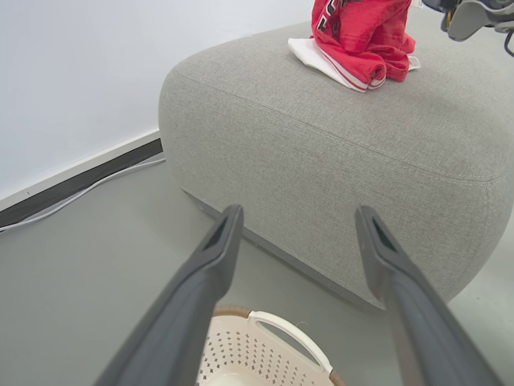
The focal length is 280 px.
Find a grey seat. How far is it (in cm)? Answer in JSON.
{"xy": [298, 147], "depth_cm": 34.1}
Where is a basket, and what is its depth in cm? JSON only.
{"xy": [259, 378], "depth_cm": 39.8}
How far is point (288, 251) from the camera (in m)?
0.442
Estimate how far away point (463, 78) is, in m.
0.415
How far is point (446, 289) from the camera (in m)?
0.341
